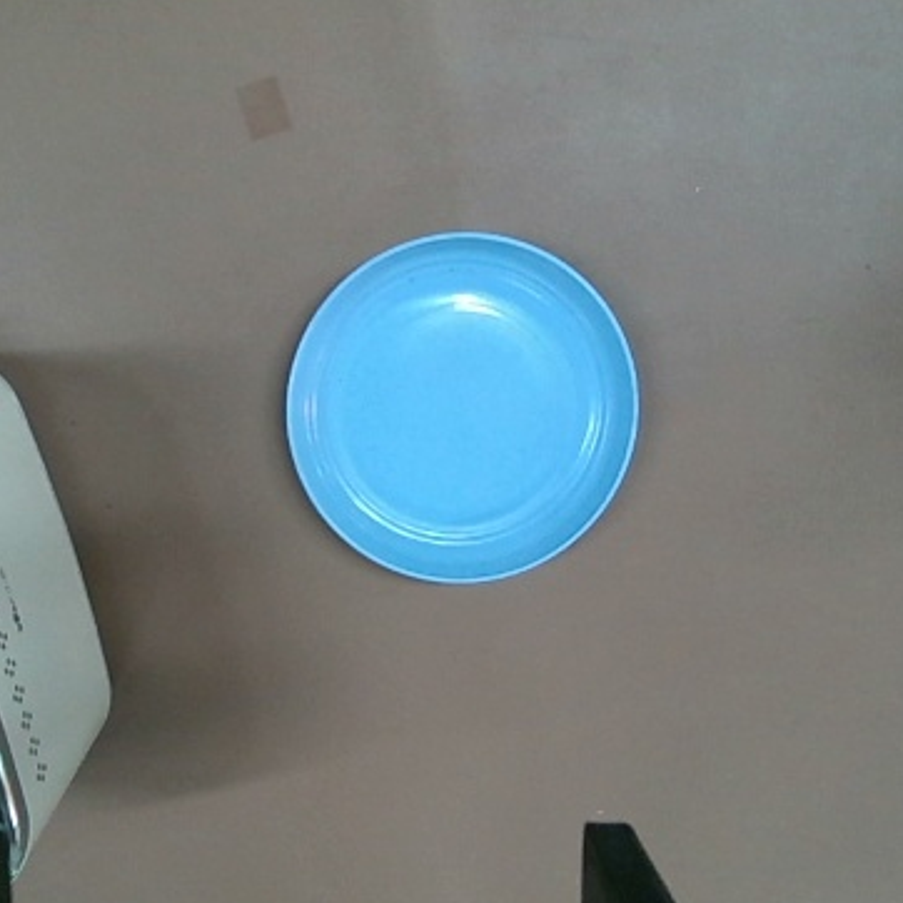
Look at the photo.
- Give me the width of the blue plate, please. I need it in centimetres. Just the number.
= 19.9
- How far is the blue plate from where the picture was taken in centimetres? Just the number.
= 55.9
